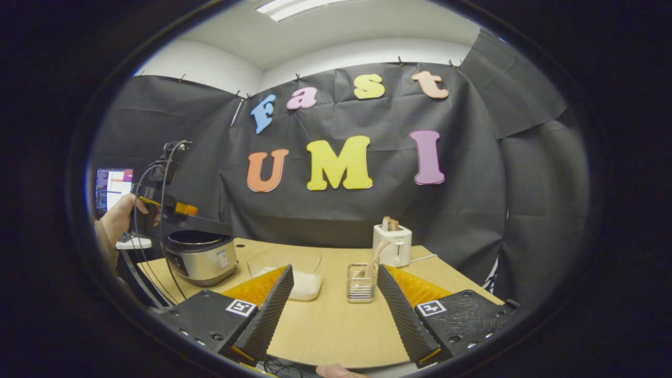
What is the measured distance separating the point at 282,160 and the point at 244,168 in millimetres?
310

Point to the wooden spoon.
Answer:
(374, 257)

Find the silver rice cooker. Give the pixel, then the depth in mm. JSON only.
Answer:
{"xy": [202, 257], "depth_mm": 358}

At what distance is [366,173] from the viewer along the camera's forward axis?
2.765 ft

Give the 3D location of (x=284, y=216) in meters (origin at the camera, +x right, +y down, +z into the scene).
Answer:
(-0.280, 0.071, 0.964)

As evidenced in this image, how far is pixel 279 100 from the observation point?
1029 mm

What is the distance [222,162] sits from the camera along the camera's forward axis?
1064 mm

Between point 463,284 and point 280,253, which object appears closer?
point 463,284

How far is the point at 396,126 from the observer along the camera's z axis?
2.587 feet

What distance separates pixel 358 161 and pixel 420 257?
60.6 centimetres

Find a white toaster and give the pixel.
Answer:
[392,244]

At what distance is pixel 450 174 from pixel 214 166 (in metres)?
1.48

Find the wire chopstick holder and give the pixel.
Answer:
[360,283]

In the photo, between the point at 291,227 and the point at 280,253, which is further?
the point at 291,227

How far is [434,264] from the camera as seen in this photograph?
1.884 feet

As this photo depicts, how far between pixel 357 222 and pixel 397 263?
34.2 cm

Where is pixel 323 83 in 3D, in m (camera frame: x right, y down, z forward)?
(-0.067, -0.969, 0.931)

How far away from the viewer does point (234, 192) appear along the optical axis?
3.404ft

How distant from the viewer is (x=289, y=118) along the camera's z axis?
99.2 cm

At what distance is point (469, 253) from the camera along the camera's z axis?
0.65m

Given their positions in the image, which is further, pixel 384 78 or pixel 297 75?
pixel 297 75
